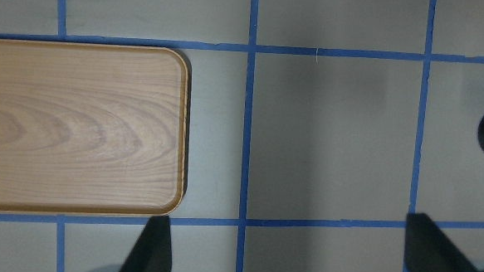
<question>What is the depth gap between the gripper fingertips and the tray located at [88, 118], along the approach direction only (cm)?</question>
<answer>34.1 cm</answer>
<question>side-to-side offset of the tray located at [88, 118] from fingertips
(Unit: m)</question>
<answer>left 0.231 m</answer>
